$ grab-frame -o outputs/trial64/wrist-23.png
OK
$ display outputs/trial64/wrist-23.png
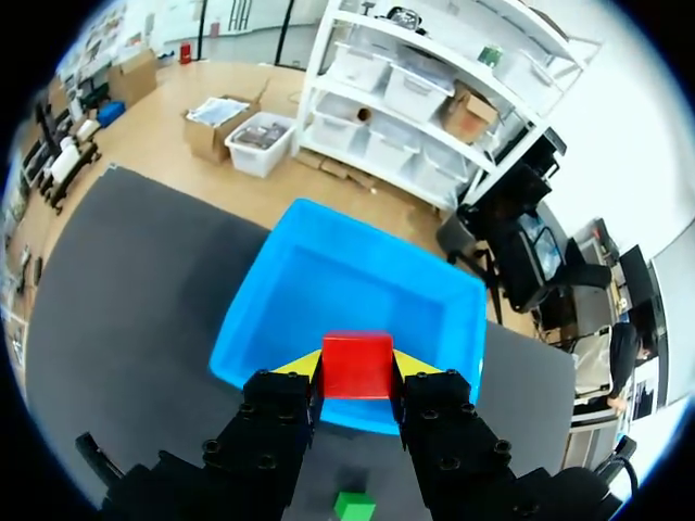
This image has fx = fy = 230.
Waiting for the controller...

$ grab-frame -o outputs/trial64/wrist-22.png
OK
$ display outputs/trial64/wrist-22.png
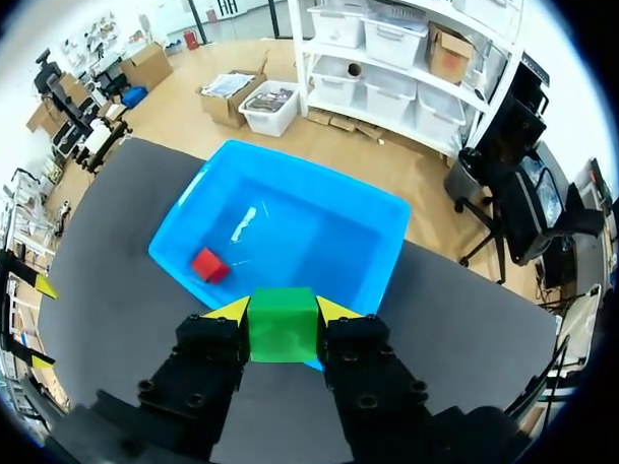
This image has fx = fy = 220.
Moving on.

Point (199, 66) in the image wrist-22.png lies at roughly 188 cm from the camera.
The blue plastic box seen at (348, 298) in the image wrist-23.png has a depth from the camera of 25 cm.
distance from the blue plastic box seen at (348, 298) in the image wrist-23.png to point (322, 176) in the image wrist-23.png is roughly 123 cm
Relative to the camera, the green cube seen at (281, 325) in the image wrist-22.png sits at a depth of 10 cm.
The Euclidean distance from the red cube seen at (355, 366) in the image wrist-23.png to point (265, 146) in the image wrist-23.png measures 132 cm.
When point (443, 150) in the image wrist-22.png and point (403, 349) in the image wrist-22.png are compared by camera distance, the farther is point (443, 150) in the image wrist-22.png.
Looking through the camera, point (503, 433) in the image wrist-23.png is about 23 cm away.
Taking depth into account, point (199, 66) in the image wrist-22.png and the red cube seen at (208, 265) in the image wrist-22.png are 301 cm apart.
